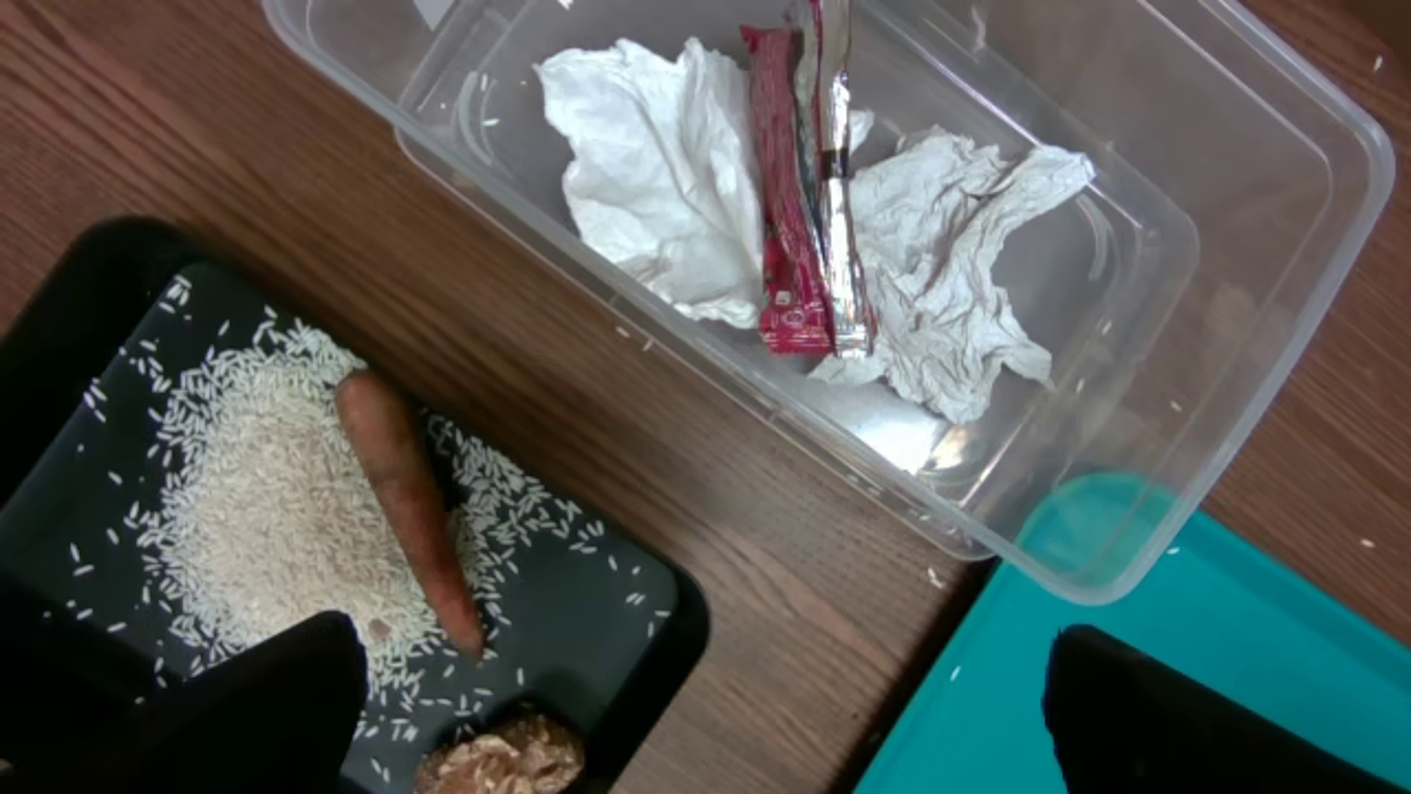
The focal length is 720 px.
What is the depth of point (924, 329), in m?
0.297
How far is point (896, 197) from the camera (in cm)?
30.0
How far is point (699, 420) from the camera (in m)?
0.312
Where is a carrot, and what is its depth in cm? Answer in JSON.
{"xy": [408, 508], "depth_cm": 27.8}
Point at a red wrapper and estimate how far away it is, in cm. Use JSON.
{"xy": [788, 221], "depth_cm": 26.2}
